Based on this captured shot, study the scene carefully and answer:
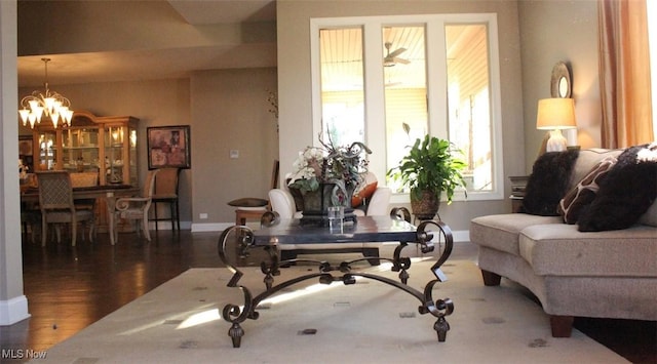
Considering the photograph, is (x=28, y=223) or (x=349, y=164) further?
(x=28, y=223)

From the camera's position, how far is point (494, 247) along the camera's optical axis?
297 cm

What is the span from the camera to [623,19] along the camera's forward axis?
3.54 m

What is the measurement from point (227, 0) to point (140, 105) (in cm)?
398

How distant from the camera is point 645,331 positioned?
88.7 inches

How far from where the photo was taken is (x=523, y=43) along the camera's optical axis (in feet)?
18.4

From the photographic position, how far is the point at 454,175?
5.31 meters

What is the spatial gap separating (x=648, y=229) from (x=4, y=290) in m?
3.34

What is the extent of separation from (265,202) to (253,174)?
2379 mm

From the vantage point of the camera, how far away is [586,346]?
204 centimetres

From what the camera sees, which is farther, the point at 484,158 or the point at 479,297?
the point at 484,158

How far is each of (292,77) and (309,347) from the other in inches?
158

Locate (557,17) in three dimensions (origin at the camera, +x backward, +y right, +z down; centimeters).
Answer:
(-475, 224, -161)

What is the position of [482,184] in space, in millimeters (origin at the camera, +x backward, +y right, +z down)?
(-5777, 1838, 24)

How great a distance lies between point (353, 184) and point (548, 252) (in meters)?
1.14

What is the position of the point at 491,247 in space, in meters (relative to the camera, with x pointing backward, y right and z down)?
(-3.06, 1.03, 0.41)

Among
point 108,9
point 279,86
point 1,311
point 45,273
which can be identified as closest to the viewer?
point 1,311

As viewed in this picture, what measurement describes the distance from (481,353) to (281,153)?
13.0ft

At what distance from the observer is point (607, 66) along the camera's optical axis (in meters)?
3.73

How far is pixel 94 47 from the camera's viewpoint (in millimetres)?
6867

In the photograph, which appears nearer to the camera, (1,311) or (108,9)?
(1,311)

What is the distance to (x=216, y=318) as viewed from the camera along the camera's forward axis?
8.71 ft

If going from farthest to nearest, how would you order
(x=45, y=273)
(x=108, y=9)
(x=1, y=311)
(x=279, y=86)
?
(x=108, y=9) → (x=279, y=86) → (x=45, y=273) → (x=1, y=311)
